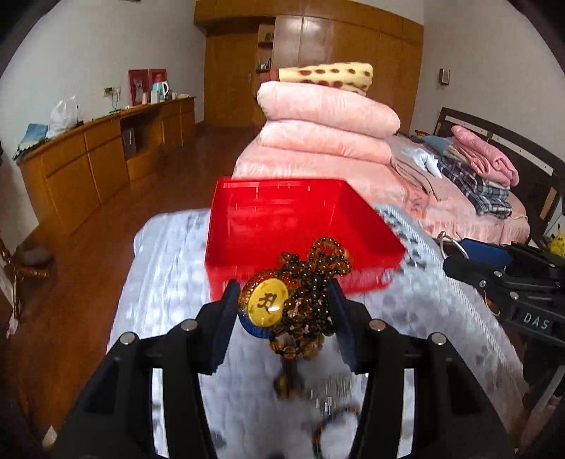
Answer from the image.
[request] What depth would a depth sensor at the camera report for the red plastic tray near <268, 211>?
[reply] about 422 millimetres
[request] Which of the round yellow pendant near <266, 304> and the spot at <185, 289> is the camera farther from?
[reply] the spot at <185, 289>
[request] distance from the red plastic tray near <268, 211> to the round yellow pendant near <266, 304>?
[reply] about 326 millimetres
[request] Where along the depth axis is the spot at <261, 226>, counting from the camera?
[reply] about 382 millimetres
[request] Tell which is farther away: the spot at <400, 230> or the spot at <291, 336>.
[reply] the spot at <400, 230>
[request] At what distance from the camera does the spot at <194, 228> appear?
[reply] about 360 millimetres
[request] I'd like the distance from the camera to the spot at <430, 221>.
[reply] about 820 millimetres
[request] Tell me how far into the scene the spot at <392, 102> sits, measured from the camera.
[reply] about 2699 millimetres
